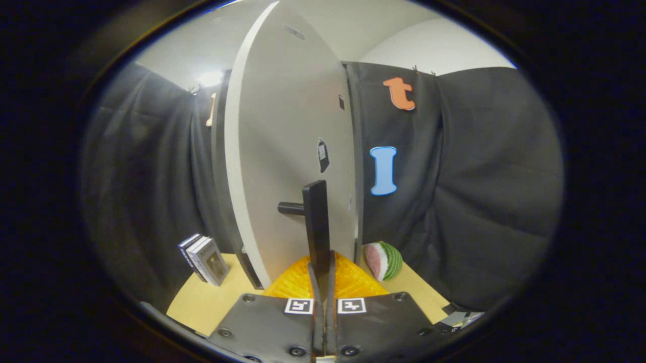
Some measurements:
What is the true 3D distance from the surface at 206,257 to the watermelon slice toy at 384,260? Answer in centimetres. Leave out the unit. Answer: 79.0
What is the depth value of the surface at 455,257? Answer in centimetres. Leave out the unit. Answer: 71.0
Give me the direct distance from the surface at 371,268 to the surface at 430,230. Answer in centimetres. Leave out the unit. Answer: 58.0
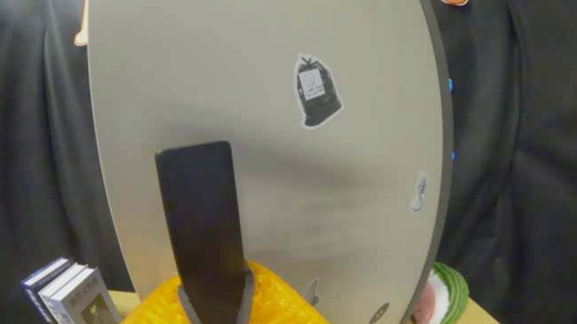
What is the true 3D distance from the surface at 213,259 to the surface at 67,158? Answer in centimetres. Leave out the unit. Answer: 85.7
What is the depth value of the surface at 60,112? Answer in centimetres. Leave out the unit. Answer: 68.3
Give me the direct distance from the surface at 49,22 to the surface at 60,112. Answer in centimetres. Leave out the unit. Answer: 38.6
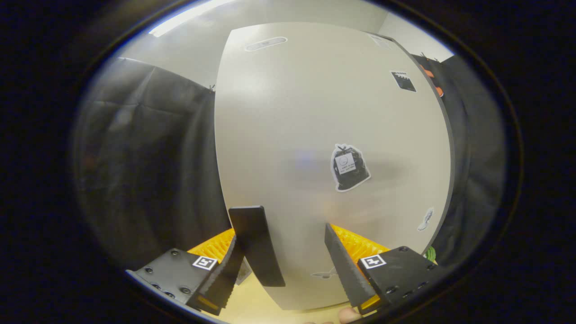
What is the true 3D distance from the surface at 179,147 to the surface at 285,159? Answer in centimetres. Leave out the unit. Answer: 75.5
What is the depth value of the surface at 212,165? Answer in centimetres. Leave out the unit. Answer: 79.6
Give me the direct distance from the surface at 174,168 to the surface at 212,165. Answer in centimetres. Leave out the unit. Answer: 24.9
